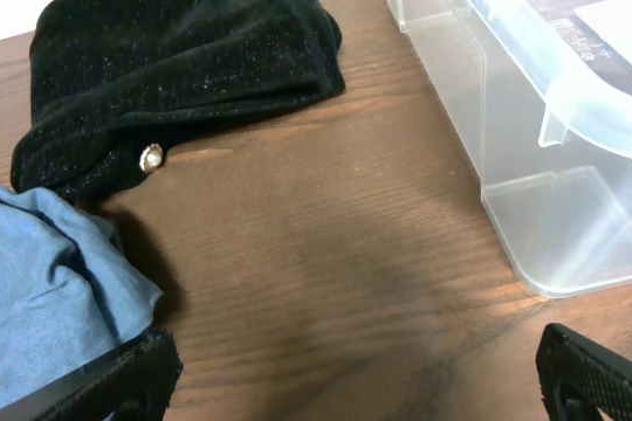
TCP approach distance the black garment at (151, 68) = 9 inches
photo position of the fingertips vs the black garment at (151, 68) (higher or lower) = lower
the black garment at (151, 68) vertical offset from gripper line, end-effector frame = 2 inches up
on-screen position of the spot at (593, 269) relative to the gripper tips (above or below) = above
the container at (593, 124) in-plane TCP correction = 3 inches to the right, then 2 inches up
